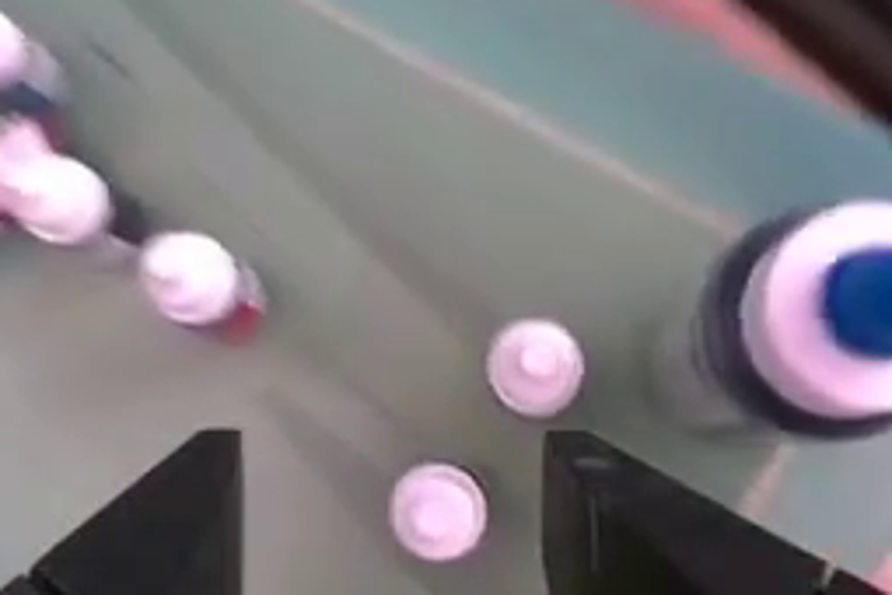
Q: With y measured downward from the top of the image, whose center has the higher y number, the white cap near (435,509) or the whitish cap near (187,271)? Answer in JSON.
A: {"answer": "the white cap"}
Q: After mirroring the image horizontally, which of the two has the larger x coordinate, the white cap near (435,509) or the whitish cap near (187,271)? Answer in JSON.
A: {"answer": "the whitish cap"}
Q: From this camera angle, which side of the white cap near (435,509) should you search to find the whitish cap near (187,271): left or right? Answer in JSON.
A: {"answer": "left"}
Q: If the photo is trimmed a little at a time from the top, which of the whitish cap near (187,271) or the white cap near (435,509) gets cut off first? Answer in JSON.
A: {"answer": "the whitish cap"}
